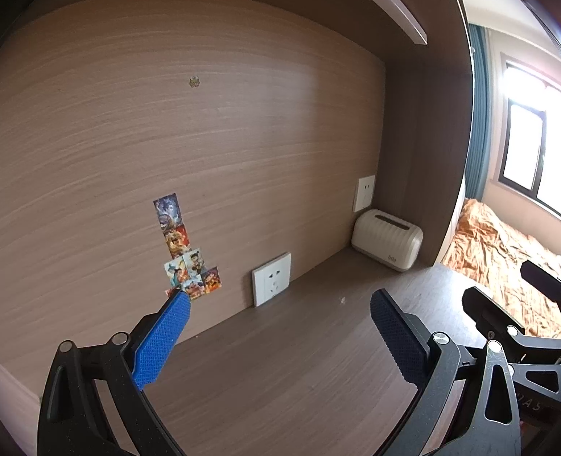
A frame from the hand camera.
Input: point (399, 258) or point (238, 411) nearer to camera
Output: Point (238, 411).
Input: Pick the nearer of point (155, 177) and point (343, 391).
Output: Point (155, 177).
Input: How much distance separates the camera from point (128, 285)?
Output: 22.1 centimetres.
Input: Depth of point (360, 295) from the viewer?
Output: 41.8 centimetres.
